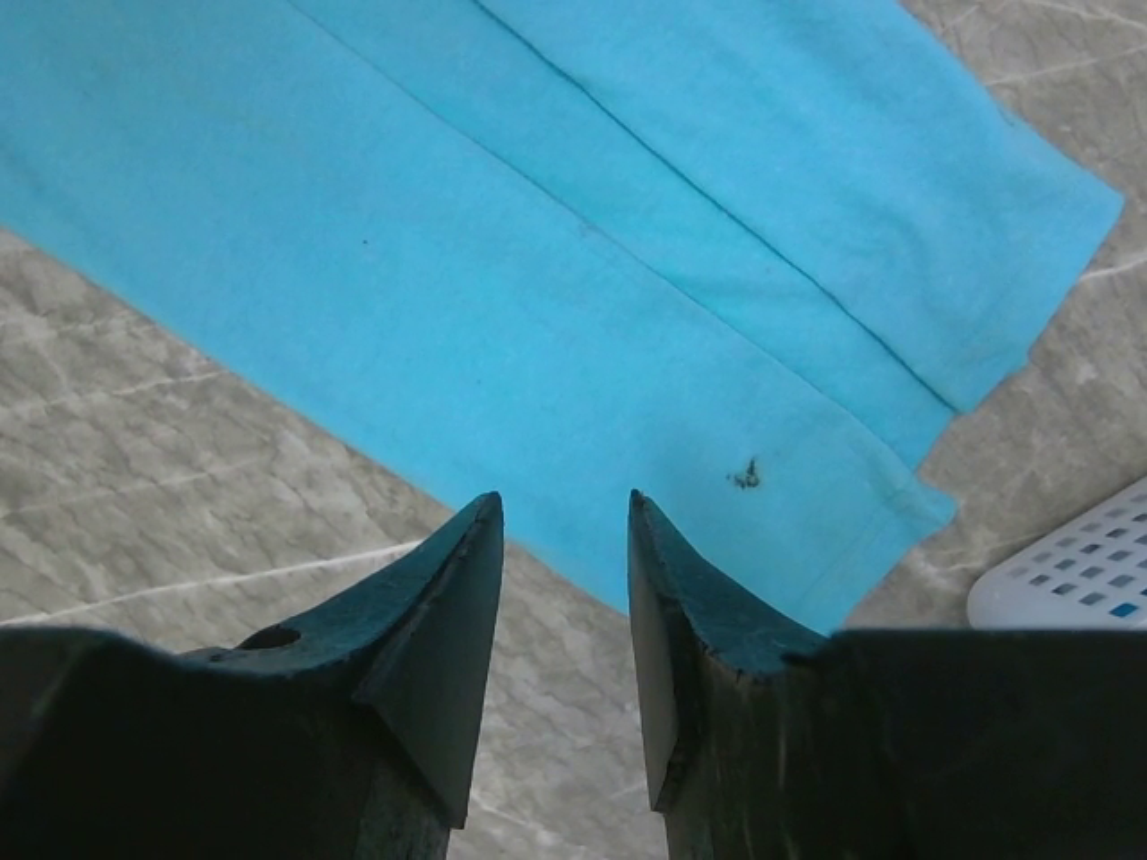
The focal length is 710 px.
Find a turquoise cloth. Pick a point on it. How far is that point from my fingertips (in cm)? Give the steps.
Where the fingertips would meet: at (562, 514), depth ~ 14.9 cm
Turquoise cloth: at (472, 246), depth ~ 23.8 cm
Forward = object depth - fingertip depth = 23.8 - 14.9 = 8.9 cm
Right of the fingertips ~ -3.4 cm
Down from the fingertips ~ -7.9 cm
Distance = sqrt(forward**2 + right**2 + down**2) = sqrt(8.9**2 + (-3.4)**2 + (-7.9)**2) = 12.4 cm
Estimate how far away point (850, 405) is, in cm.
26.1
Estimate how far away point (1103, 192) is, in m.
0.243
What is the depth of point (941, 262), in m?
0.248
